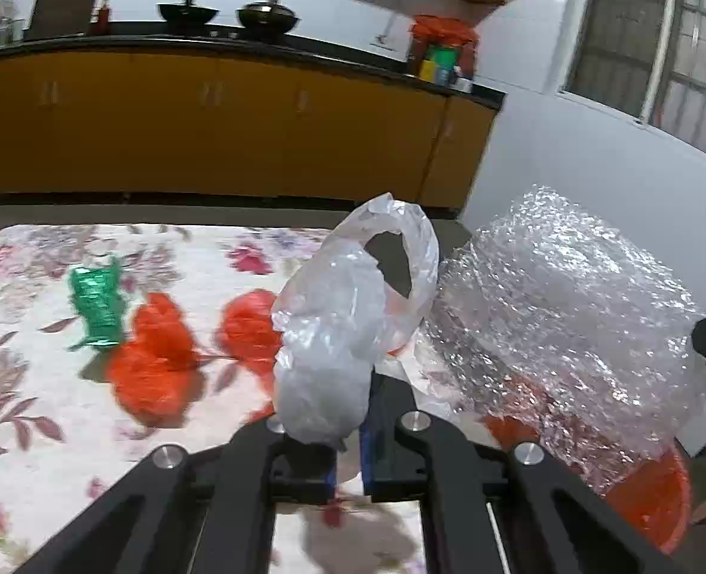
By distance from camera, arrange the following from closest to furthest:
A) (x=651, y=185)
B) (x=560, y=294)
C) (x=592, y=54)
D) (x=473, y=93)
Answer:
(x=560, y=294), (x=651, y=185), (x=592, y=54), (x=473, y=93)

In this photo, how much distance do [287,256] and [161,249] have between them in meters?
0.161

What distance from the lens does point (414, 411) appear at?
8.6 cm

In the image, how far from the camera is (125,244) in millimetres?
385

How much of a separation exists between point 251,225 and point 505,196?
136.2 cm

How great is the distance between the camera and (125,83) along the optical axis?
1.115 metres

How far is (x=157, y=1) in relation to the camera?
1280 mm

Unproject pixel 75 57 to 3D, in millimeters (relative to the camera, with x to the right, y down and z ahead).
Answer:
(-1132, -910, 939)

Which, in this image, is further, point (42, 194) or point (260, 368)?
point (42, 194)

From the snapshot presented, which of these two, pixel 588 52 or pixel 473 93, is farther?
pixel 473 93

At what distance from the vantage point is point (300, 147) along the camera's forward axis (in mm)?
1602

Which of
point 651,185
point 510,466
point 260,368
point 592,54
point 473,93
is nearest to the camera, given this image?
point 510,466

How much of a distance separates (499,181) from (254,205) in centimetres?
134.8

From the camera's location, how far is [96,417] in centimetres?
21.3

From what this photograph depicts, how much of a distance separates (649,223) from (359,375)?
1637 mm

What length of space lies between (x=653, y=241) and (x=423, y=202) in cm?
128.4

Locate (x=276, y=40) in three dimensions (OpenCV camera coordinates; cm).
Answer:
(-37.8, -121.1, 148.5)

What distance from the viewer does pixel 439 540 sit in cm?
4.9

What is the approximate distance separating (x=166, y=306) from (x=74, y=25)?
2.078 metres

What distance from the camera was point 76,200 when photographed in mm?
1339

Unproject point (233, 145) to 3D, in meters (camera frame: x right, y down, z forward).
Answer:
(-0.527, -0.620, 1.475)

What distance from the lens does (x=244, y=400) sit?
27.5cm
